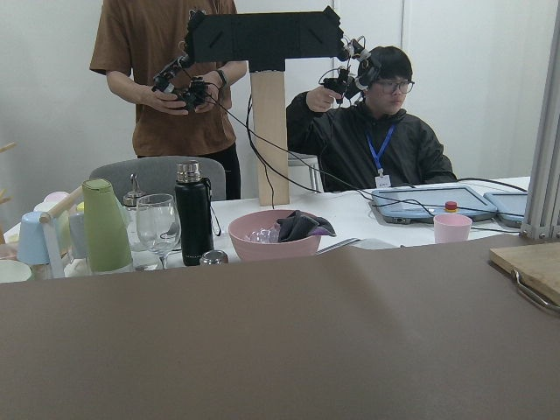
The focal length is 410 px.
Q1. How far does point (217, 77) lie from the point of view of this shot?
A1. 1.43 meters.

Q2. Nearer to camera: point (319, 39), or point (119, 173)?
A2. Point (319, 39).

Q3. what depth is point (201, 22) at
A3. 1.09 meters.

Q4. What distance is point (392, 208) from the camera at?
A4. 1.11 meters.

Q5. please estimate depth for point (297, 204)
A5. 1.28 meters.

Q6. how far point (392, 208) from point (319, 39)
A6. 0.52 meters.

